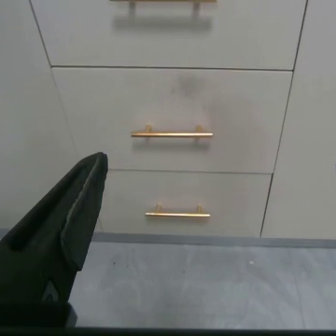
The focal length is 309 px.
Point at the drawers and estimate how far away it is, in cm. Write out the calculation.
Pixel: (175, 103)
Edge pixels: (71, 117), (280, 123)
Size in the image = √((280 − 71)² + (123 − 117)²) = 209 px
Physical size ≈ 38.7 cm
Distance from the camera = focal length × physical size / size in the image = 309 × 38.7 / 209 = 57.2 cm
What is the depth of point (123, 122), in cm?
57.6
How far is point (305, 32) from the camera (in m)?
0.448
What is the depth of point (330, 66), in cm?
48.0
